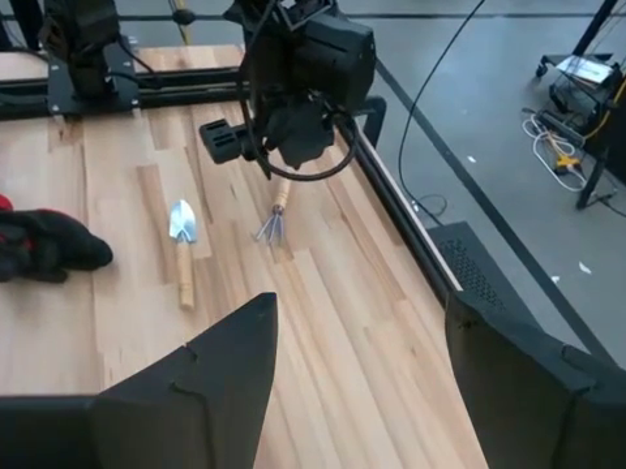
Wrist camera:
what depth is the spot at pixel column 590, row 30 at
The camera is 8.7 feet from the spot at pixel column 590, row 30.
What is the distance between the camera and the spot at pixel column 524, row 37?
About 10.3 feet from the camera.
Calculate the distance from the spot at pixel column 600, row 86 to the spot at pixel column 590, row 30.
Just about 1.7 feet.
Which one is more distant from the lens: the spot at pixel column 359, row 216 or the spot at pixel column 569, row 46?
The more distant is the spot at pixel column 569, row 46.
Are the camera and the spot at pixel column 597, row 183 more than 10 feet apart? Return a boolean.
False
